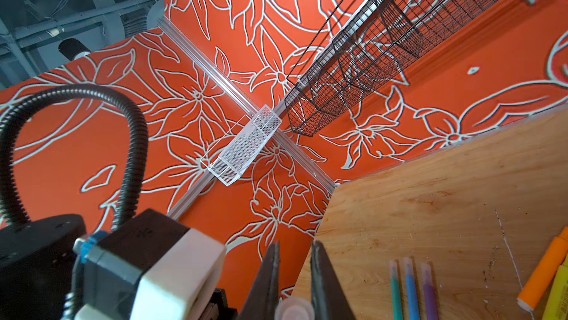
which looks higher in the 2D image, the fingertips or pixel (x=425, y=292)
The fingertips are higher in the 2D image.

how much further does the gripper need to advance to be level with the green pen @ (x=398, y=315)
Around 13.1 centimeters forward.

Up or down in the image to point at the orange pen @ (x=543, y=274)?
Looks like down.

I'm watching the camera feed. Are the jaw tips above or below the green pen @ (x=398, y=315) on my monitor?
The jaw tips appear above the green pen @ (x=398, y=315) in the picture.

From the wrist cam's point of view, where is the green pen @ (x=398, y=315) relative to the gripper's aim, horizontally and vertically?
18.1 centimeters to the right and 34.2 centimeters down, roughly.

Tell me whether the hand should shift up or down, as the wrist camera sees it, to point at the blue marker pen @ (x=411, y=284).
Go down to aim at the blue marker pen @ (x=411, y=284).

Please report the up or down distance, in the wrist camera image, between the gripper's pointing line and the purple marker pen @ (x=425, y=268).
You need 29.5 centimeters down.

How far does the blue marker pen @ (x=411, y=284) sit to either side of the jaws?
Roughly 21.3 centimeters to the right.

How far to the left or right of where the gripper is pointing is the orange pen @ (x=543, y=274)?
Just about 31.6 centimeters to the right.

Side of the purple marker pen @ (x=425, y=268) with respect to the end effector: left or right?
Confirmed: right.

